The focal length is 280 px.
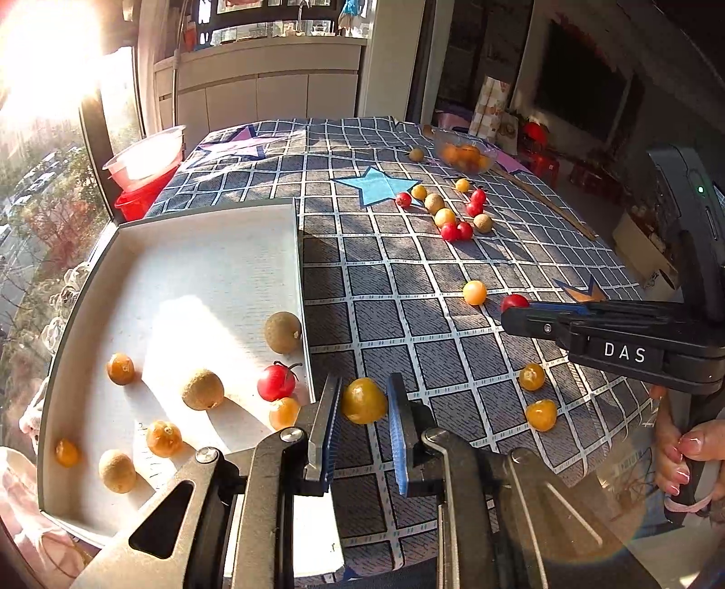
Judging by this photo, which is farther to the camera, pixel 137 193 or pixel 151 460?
pixel 137 193

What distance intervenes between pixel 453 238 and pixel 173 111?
5.061 ft

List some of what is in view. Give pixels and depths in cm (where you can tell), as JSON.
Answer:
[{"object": "yellow-orange fruit", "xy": [363, 401], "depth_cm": 10.6}, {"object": "red cherry tomato", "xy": [275, 383], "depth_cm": 15.0}, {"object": "clear tub", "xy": [145, 181]}]

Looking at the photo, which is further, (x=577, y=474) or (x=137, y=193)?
(x=137, y=193)

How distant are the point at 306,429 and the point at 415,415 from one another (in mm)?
36

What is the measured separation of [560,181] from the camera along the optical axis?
2309mm

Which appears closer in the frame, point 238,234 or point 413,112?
point 238,234

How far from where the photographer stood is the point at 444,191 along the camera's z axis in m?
0.373

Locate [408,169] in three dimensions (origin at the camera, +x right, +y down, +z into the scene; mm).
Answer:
(70, -230, 413)

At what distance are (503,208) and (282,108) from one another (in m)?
1.464

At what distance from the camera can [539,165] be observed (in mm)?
1762

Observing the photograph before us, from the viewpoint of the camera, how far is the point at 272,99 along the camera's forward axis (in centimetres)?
116.4

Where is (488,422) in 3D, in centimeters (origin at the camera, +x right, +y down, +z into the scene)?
(8.5, 7.8, 16.9)

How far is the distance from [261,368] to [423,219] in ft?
0.813

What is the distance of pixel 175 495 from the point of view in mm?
46

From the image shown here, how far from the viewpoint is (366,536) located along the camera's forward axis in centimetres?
11.7

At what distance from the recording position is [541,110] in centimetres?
194.2

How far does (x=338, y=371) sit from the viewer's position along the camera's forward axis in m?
0.184
